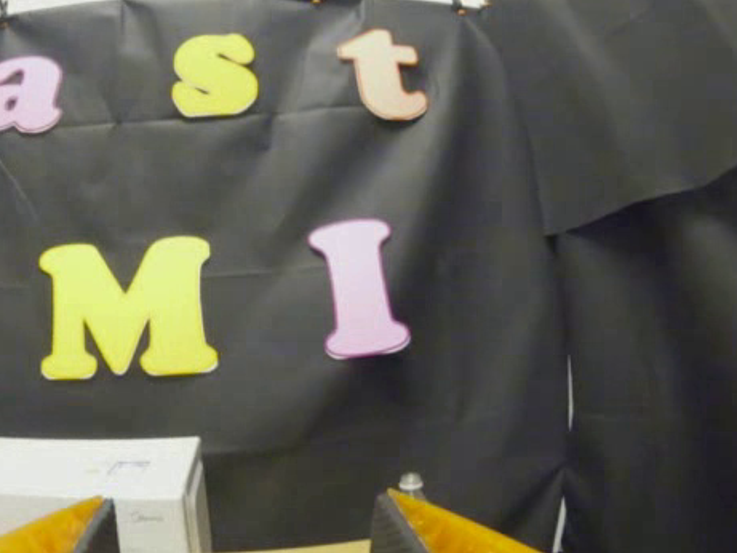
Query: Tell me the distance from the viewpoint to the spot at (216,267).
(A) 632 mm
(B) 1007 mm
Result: (B)
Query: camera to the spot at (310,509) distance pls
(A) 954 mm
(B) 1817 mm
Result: (A)
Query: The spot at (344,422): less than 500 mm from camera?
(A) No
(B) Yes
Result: (A)
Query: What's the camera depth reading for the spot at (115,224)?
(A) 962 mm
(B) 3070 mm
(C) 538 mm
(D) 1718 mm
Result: (A)
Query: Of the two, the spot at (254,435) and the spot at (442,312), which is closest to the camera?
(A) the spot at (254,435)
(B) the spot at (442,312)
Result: (A)
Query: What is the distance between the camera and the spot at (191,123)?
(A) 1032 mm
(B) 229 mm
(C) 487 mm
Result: (A)
